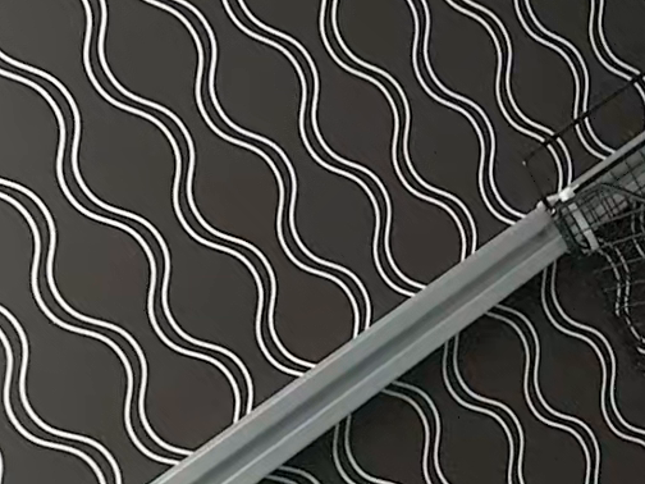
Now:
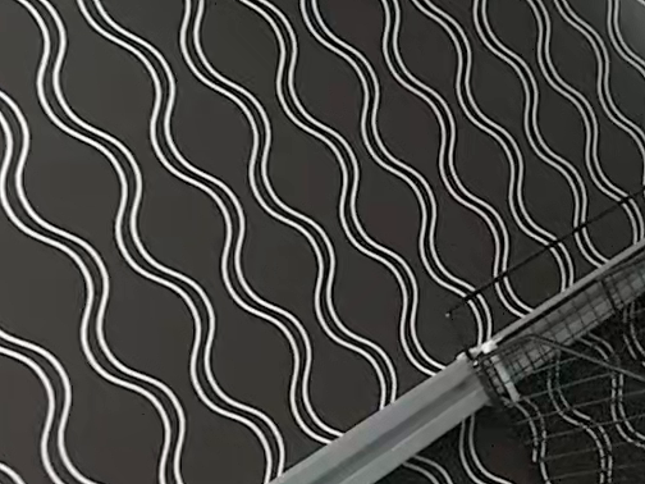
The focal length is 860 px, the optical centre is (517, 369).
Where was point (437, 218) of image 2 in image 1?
[512, 59]
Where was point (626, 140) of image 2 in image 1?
out of view
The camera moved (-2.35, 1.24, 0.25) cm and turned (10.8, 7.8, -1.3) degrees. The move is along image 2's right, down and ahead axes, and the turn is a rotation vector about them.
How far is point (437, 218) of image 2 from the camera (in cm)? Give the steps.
Same point in image 1: (512, 59)
Lens distortion: small, but non-square pixels can throw off triangulation
Estimated depth ≈ 57.6 cm
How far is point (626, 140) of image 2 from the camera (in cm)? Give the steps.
Same point in image 1: out of view, so can't triangulate
Estimated depth ≈ 67.9 cm
